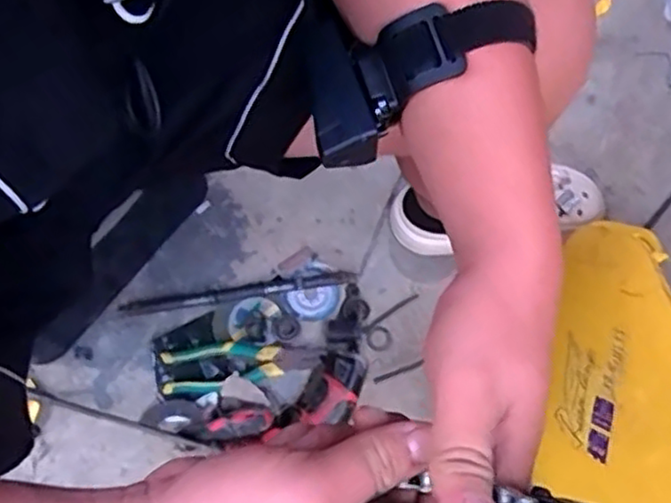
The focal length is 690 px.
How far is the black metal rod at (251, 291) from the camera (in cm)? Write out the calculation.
Opposite edges: (118, 311), (356, 275)
Physical span across the line of sight ≈ 30.6 cm
Span in the image = √((356 - 118)² + (311 - 275)²) = 241 px
Distance from the camera = focal length × physical span / span in the image = 690 × 30.6 / 241 = 87.6 cm
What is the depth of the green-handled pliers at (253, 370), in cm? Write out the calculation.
Opposite edges: (159, 377), (323, 349)
Physical span across the line of sight ≈ 20.4 cm
Span in the image = √((323 - 159)² + (377 - 349)²) = 166 px
Distance from the camera = focal length × physical span / span in the image = 690 × 20.4 / 166 = 84.8 cm
